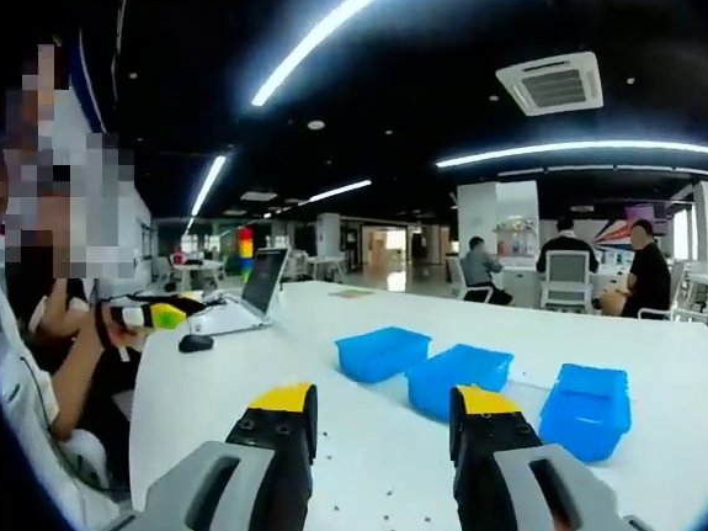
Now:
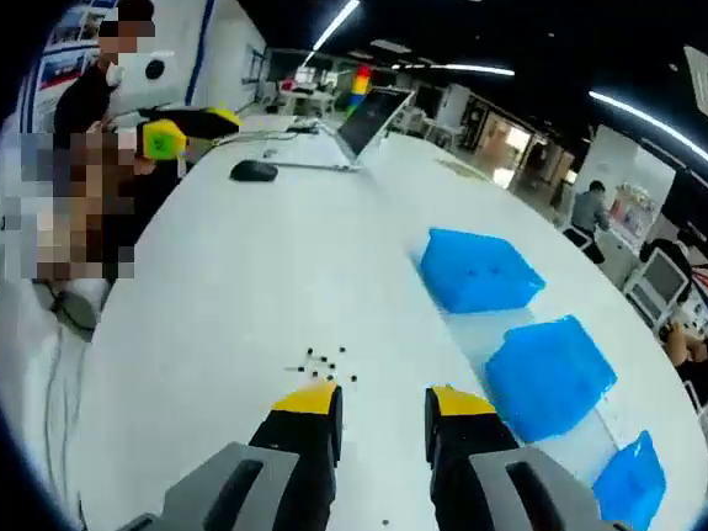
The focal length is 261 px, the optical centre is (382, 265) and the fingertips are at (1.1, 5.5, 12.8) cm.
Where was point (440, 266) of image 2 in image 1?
[351, 361]
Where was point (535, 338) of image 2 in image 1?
[430, 368]
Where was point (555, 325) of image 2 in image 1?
[445, 354]
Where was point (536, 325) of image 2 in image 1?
[428, 361]
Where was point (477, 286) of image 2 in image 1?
[377, 358]
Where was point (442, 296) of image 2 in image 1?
[361, 377]
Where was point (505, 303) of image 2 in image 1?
[407, 362]
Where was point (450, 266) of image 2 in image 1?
[358, 358]
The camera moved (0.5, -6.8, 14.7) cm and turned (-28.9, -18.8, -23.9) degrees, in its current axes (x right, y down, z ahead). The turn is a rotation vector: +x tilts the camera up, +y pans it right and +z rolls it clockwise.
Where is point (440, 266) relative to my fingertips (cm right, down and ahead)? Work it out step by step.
In image 1: (351, 361)
Lens distortion: too large to triangulate
Depth by eye: about 33.6 cm
Right of the camera = (x - centre x) * depth / focal length = (440 - 382) * 33.6 / 261 = 7.5 cm
Down from the camera = (y - centre y) * depth / focal length = (266 - 265) * 33.6 / 261 = 0.1 cm
Offset = (right, down, depth) - fingertips = (7.5, 0.1, 33.6) - (1.1, 5.5, 12.8) = (6.4, -5.4, 20.8) cm
Is that point where the fingertips would close? no
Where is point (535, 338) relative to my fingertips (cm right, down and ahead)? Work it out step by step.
In image 1: (430, 368)
Lens distortion: large, but it has little effect on this depth
With the camera's turn undone = (430, 368) rotated by (28.9, 18.8, 23.9) degrees = (497, 266)
Parallax in y = 266 - 338 = -72 px
Pixels from centre = 266 - 265 = 1 px
Depth = (focal length * move down - pixels from centre * move ahead) / parallax = (261 * (-6.8) - 1 * 14.7) / (-72) = (-1774.8 - 14.7) / (-72) = -1789.5 / (-72) = 24.9 cm
Right of the camera: about 17.1 cm
Down from the camera: about 8.1 cm
Offset = (right, down, depth) - fingertips = (17.1, 8.1, 24.9) - (1.1, 5.5, 12.8) = (16.0, 2.6, 12.1) cm
Is that point where the fingertips would close? no
